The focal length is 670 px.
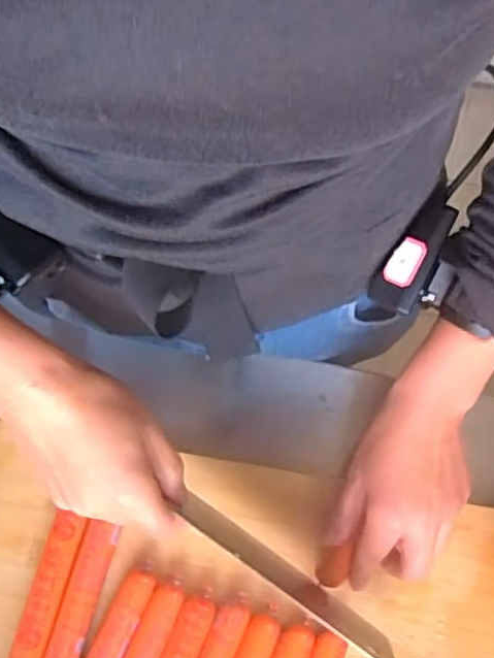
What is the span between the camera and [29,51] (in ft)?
0.786

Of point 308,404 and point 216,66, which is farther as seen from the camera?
point 308,404

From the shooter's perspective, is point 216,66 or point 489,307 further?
point 489,307

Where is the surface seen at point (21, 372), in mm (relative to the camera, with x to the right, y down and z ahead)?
(-112, 23, 342)

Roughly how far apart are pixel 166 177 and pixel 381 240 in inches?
5.91

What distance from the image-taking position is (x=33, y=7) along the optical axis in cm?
23.1

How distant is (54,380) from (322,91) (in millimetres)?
194

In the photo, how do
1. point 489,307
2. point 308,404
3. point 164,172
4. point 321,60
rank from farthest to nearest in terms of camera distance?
point 308,404 → point 489,307 → point 164,172 → point 321,60

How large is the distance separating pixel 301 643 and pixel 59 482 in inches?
7.65

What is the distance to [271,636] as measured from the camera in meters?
0.419

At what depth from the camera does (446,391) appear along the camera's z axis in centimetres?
40.2

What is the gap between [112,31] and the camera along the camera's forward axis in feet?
0.779

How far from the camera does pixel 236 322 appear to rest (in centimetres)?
40.9

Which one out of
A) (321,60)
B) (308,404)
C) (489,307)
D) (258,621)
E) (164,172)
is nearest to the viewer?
(321,60)

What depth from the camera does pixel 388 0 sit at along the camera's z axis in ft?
0.732

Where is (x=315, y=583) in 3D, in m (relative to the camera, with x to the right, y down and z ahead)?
(0.046, 0.172, 0.436)

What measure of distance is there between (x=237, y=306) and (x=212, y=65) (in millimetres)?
177

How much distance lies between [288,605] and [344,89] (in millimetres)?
329

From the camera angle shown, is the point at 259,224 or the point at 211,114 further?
the point at 259,224

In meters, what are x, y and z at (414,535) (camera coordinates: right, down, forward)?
(0.103, 0.127, 0.397)

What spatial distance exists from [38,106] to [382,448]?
26.7 cm

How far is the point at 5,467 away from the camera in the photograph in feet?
1.612

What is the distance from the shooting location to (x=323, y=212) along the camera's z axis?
13.72 inches
